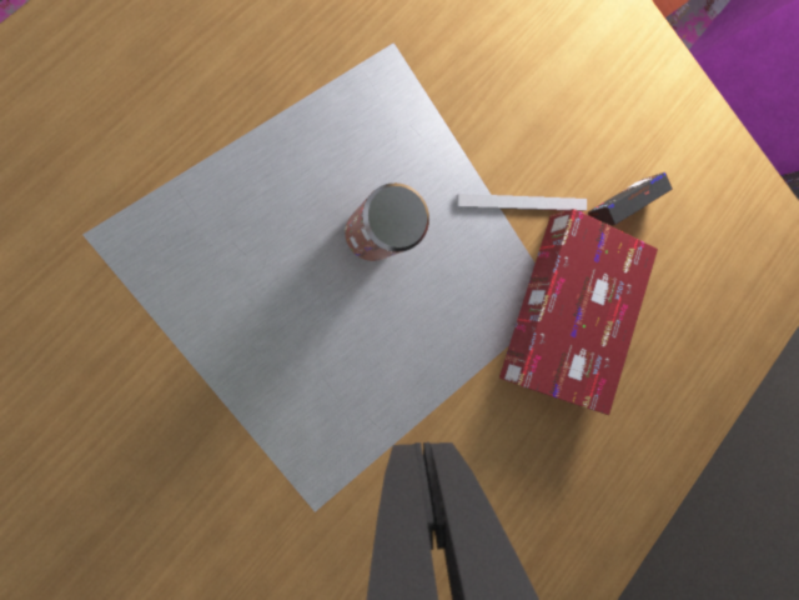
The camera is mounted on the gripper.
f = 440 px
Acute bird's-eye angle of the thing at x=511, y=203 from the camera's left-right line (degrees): 1
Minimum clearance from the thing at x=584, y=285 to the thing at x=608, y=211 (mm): 9
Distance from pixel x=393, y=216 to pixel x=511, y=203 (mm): 226
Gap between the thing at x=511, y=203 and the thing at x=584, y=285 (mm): 7
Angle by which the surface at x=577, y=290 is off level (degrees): 0
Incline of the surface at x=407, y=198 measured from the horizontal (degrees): 1
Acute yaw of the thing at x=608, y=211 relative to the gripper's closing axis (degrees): 27
